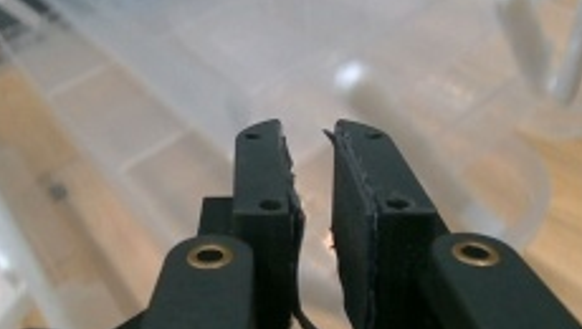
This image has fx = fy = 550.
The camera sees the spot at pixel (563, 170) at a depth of 0.36 metres.
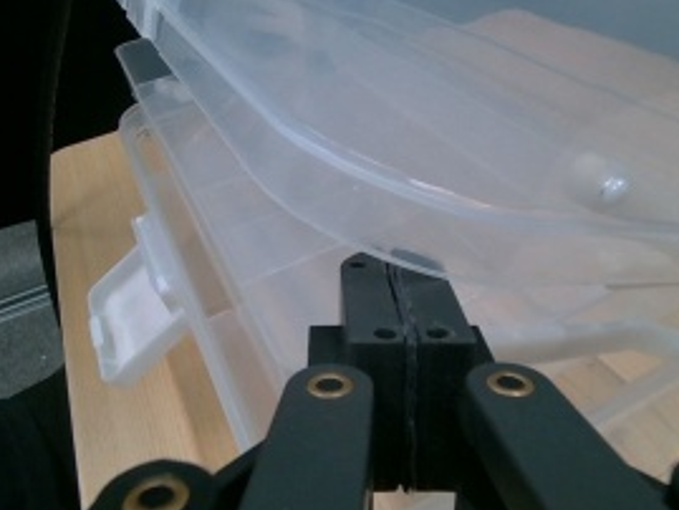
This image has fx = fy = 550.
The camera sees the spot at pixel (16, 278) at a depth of 1.50 metres.
